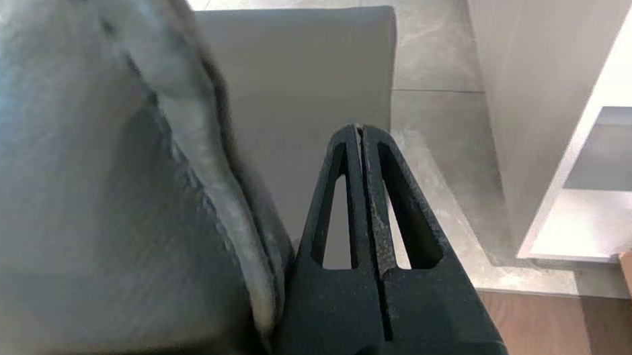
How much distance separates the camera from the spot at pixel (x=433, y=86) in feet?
4.2ft.
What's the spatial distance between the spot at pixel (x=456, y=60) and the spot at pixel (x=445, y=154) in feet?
1.4ft.
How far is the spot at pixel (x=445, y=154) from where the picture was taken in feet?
3.6ft.
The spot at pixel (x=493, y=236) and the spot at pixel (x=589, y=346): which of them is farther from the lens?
The spot at pixel (x=493, y=236).
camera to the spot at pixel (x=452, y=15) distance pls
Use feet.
5.0ft.
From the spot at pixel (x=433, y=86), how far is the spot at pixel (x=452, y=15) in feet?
1.4ft.
